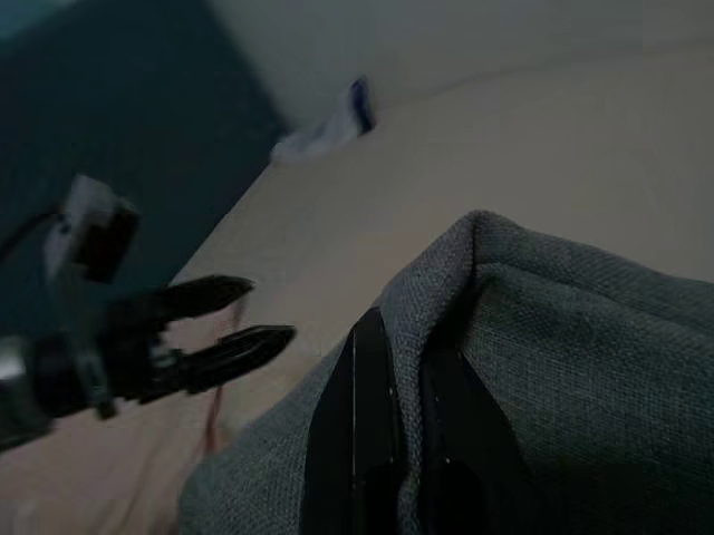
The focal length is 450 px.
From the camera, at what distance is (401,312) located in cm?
9.0

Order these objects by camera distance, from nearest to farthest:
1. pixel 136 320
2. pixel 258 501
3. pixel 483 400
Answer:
pixel 483 400 < pixel 258 501 < pixel 136 320

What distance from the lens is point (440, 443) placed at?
0.067 m

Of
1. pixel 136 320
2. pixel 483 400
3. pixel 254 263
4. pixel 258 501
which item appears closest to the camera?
pixel 483 400

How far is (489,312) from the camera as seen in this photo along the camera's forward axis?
0.101 metres

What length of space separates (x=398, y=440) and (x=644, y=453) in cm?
5.0

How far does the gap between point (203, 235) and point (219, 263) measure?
0.625ft

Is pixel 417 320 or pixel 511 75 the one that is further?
pixel 511 75

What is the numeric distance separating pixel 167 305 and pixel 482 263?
20.5cm

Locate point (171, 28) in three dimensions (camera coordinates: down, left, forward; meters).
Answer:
(-0.513, 0.405, 1.002)

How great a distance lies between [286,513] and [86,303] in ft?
0.600

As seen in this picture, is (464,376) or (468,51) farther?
(468,51)

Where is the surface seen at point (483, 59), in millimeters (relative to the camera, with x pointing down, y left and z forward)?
(-393, -250, 885)

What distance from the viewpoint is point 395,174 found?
2.686 ft

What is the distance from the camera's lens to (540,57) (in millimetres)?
848

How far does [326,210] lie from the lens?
844 millimetres

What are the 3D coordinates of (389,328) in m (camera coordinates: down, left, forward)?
(0.013, -0.007, 0.089)

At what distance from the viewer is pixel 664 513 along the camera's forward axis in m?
0.080

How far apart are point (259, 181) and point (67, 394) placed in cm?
98.0

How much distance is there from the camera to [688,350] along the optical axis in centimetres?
8.7

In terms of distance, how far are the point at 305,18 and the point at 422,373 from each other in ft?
3.432

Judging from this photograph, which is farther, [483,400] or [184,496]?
[184,496]

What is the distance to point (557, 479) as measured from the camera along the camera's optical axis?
8.5 cm
